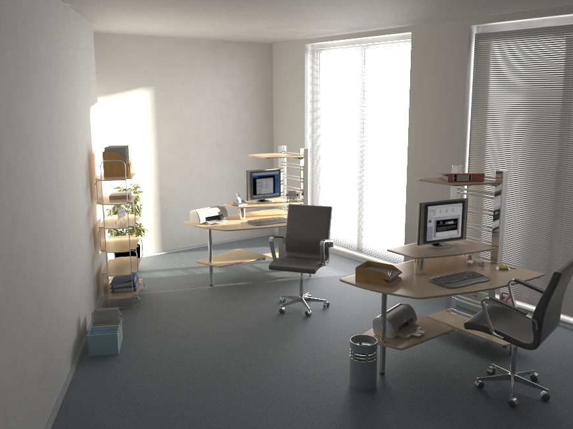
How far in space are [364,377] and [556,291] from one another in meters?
1.51

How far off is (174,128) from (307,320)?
3694 mm

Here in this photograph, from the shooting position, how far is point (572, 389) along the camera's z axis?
4.39m

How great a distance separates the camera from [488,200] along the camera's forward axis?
617 cm

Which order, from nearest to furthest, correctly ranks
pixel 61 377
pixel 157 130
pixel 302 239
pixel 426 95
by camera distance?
pixel 61 377 < pixel 302 239 < pixel 426 95 < pixel 157 130

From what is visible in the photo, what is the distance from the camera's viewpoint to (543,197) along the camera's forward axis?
5658mm

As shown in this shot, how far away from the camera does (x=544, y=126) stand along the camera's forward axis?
219 inches

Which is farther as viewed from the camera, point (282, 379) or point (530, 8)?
point (530, 8)

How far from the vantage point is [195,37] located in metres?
7.93

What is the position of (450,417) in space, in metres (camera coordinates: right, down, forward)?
(1.14, 1.41, 4.03)

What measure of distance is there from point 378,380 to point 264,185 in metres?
3.28

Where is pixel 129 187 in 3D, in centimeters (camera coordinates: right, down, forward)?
(-211, -36, 788)

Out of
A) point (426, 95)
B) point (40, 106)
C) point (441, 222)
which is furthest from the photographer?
point (426, 95)

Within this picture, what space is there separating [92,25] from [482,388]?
5.42 m

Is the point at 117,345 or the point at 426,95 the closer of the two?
the point at 117,345

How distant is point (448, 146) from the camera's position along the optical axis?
6.43m

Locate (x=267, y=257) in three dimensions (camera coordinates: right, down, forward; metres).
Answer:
(-0.27, 0.60, 8.05)

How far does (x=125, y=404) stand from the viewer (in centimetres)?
425

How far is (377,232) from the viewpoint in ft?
25.0

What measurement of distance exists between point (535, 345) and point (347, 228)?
441 centimetres

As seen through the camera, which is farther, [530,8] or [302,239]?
[302,239]

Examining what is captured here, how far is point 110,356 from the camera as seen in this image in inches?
199

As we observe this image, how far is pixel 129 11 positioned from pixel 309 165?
12.4 feet
